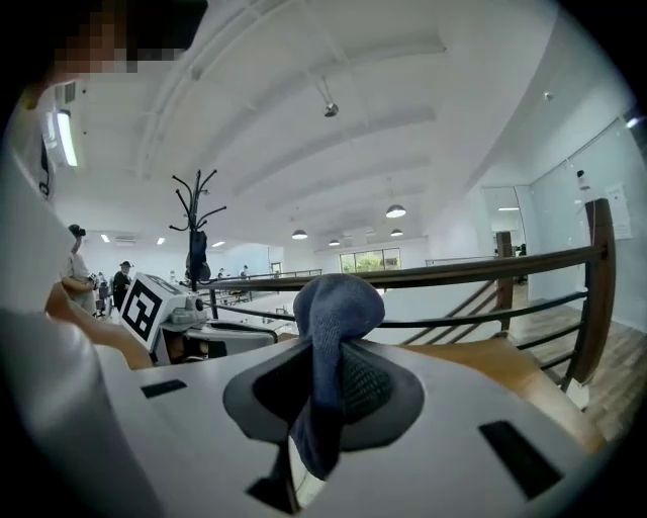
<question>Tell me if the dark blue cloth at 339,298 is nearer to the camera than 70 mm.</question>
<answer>No.</answer>
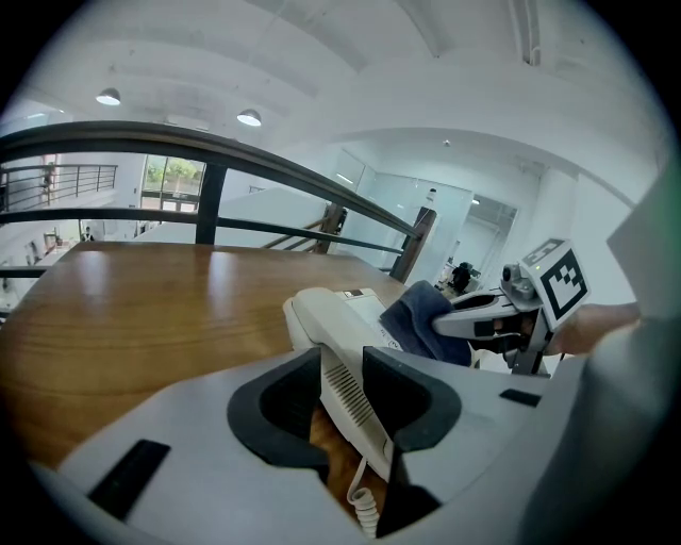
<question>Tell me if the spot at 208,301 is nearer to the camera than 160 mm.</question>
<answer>No.</answer>
